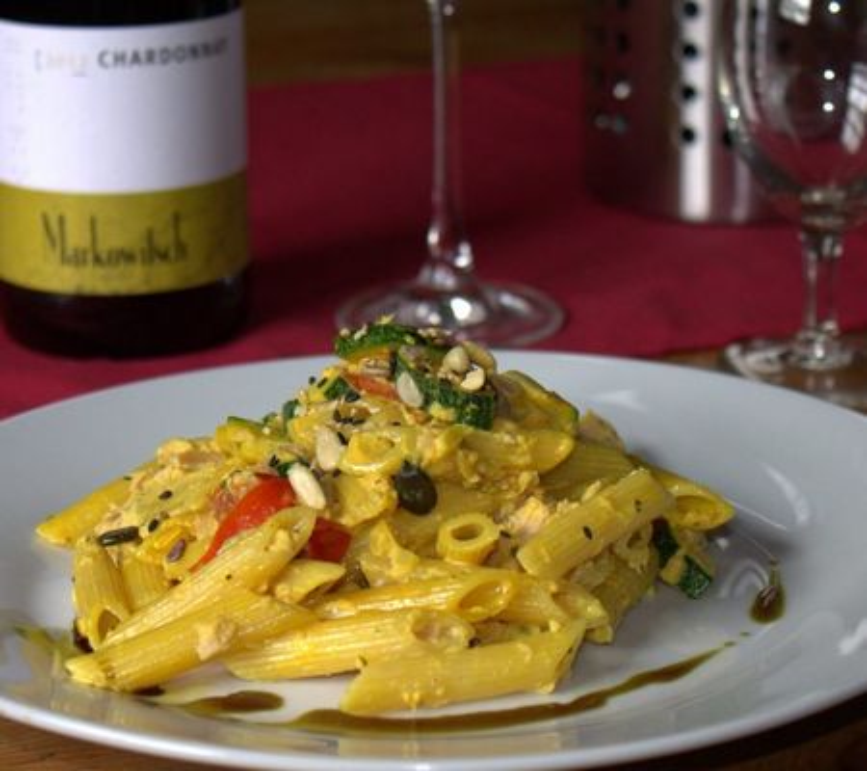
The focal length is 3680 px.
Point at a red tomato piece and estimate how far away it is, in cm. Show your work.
Location: (251, 511)
Edges: (195, 565), (288, 480)
Span in pixels = sqrt((288 - 195)**2 + (565 - 480)**2) = 126 px
Actual span ~ 3.2 cm
Depth = focal length * actual span / span in pixels = 3680 * 3.2 / 126 = 93.5 cm
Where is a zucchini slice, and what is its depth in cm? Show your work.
Location: (449, 396)
Edges: (395, 367), (492, 419)
Span in pixels = sqrt((492 - 395)**2 + (419 - 367)**2) = 110 px
Actual span ~ 2.9 cm
Depth = focal length * actual span / span in pixels = 3680 * 2.9 / 110 = 97.0 cm
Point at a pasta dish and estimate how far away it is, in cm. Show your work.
Location: (384, 534)
Edges: (72, 569), (725, 500)
Span in pixels = sqrt((725 - 72)**2 + (569 - 500)**2) = 657 px
Actual span ~ 16.9 cm
Depth = focal length * actual span / span in pixels = 3680 * 16.9 / 657 = 94.7 cm
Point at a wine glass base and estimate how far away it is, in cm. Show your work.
Location: (461, 311)
Edges: (343, 305), (563, 317)
Span in pixels = sqrt((563 - 343)**2 + (317 - 305)**2) = 220 px
Actual span ~ 7.6 cm
Depth = focal length * actual span / span in pixels = 3680 * 7.6 / 220 = 127.1 cm
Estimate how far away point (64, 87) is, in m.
1.164
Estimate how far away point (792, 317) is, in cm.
125.9
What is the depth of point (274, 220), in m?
1.362
